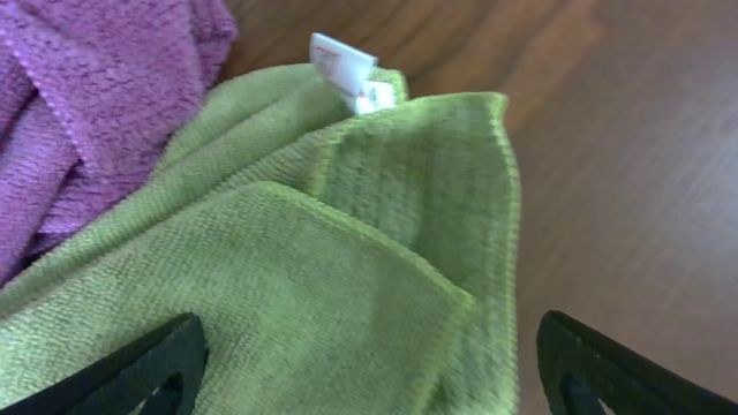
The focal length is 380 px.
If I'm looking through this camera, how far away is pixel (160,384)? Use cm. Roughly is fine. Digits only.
8
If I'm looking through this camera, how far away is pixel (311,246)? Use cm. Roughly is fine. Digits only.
11
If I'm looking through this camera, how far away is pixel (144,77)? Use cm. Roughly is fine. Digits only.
12
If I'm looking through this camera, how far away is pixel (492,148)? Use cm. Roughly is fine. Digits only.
11
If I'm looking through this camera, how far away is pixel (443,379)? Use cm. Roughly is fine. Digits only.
11
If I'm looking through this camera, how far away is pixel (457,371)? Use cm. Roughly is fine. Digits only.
11
